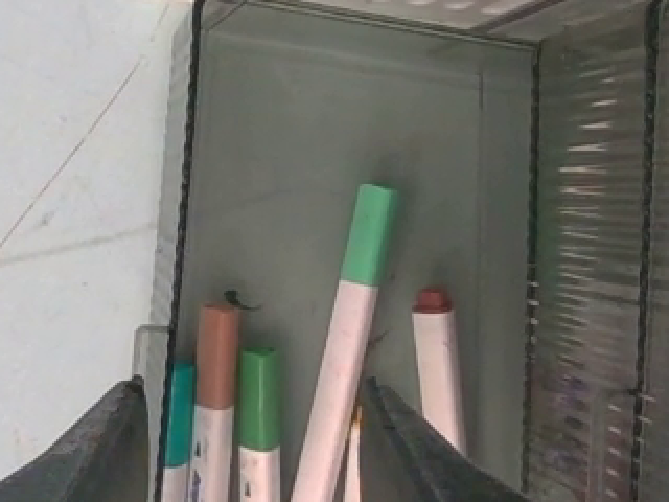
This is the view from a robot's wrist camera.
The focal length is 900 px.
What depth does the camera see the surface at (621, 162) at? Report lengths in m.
About 0.210 m.

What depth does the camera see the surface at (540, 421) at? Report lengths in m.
About 0.248 m.

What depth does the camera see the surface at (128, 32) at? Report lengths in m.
About 0.271 m.

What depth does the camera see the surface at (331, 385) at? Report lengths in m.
About 0.280 m.

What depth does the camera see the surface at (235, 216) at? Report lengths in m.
About 0.283 m.

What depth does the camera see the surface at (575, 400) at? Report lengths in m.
About 0.230 m.

